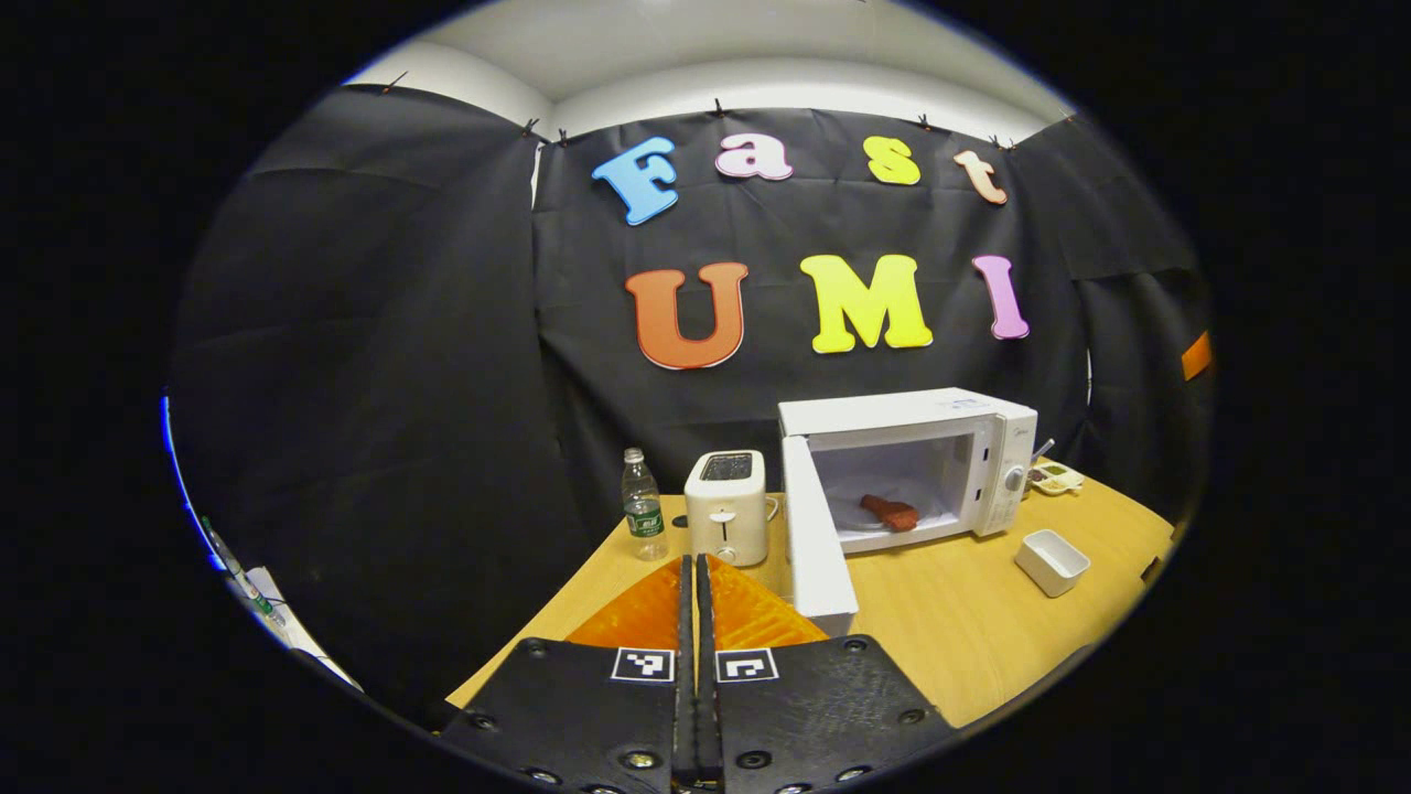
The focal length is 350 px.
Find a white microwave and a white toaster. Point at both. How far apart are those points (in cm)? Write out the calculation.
White microwave: at (921, 414), depth ≈ 43.7 cm
White toaster: at (729, 505), depth ≈ 45.4 cm
Difference across the image ≈ 31.2 cm
Depth difference = 45.4 - 43.7 = 1.7 cm
Distance = sqrt(difference across the image^2 + depth difference^2) = sqrt(31.2^2 + 1.7^2) = 31.2 cm
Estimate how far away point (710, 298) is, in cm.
81.5
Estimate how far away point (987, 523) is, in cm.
37.6
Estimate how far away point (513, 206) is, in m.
0.672
